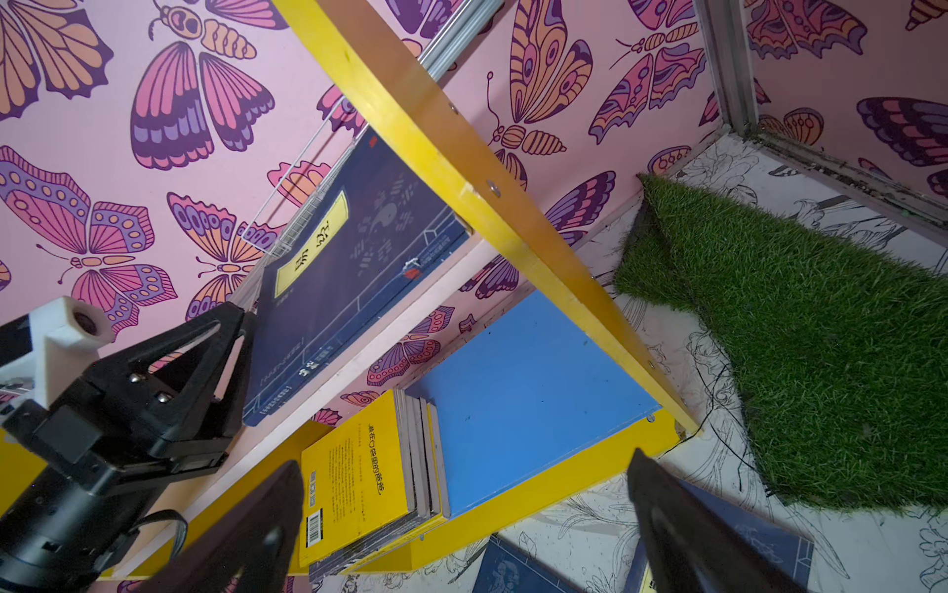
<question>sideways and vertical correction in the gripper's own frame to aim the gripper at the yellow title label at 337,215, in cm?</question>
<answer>9.1 centimeters left and 2.8 centimeters up</answer>
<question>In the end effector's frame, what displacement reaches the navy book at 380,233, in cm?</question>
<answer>4.9 centimeters left, 3.2 centimeters up and 11.5 centimeters forward</answer>
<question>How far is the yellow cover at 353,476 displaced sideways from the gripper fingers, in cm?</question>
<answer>15.3 centimeters left</answer>
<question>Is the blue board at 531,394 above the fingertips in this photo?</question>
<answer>Yes</answer>
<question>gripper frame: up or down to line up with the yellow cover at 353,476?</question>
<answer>Down</answer>
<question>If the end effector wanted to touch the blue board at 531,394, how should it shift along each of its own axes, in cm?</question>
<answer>7.8 centimeters right, 20.1 centimeters down and 25.2 centimeters forward</answer>
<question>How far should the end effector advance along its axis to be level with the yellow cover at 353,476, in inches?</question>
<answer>9.1 inches</answer>
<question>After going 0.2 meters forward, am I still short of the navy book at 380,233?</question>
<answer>No</answer>
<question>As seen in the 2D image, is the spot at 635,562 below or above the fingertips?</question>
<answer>Below</answer>
